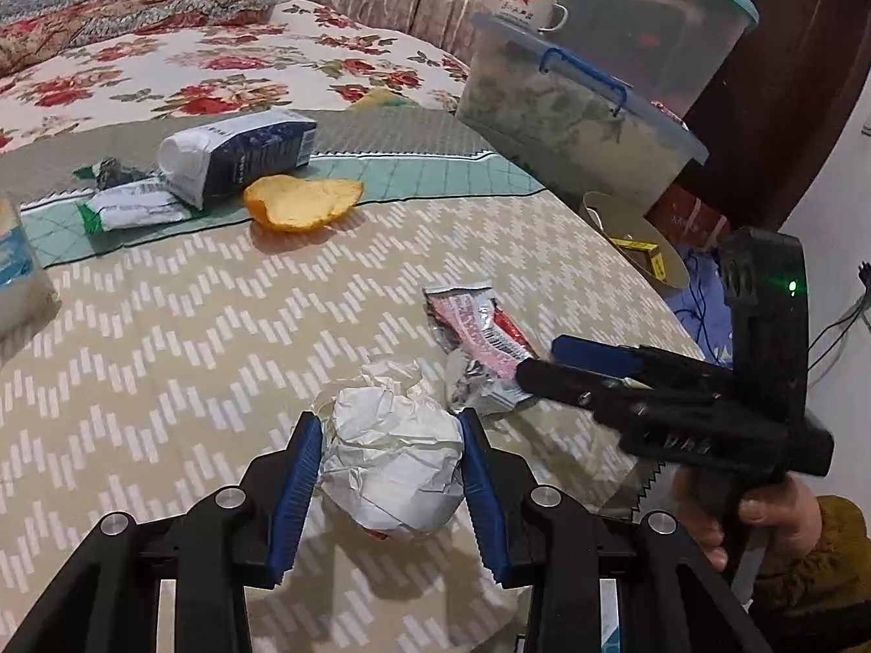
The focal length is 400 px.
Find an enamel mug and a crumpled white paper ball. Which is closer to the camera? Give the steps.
Enamel mug: pixel (533, 4), depth ≈ 47.4 cm
Crumpled white paper ball: pixel (393, 463), depth ≈ 9.7 cm
Compare the depths: 9.7 < 47.4
Closer: crumpled white paper ball
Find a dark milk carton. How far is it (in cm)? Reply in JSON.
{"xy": [240, 151], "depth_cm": 24.1}
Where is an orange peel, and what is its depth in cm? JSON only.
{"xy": [302, 203], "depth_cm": 26.0}
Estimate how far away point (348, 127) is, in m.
0.43
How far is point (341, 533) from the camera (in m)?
0.15
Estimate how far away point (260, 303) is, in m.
0.21
